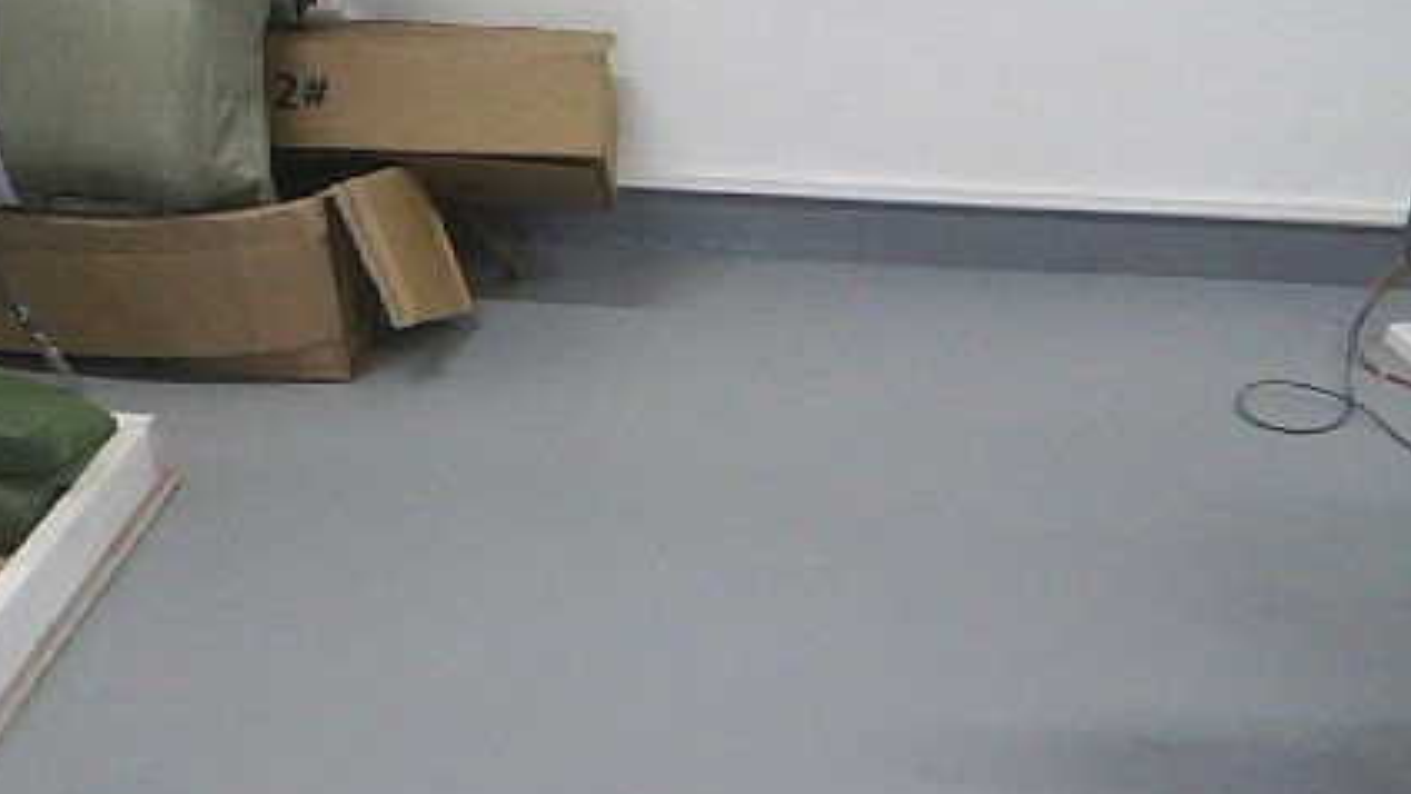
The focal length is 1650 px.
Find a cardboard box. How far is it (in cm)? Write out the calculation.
Location: (505, 115)
Endpoints: (437, 193), (446, 23)
Size in the image = √((446 − 437)² + (193 − 23)²) = 170 px
Physical size ≈ 25.3 cm
Depth = focal length × physical size / size in the image = 1650 × 25.3 / 170 = 245.6 cm
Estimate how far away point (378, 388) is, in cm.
233.8
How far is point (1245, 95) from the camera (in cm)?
254.8
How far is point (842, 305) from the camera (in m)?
2.617
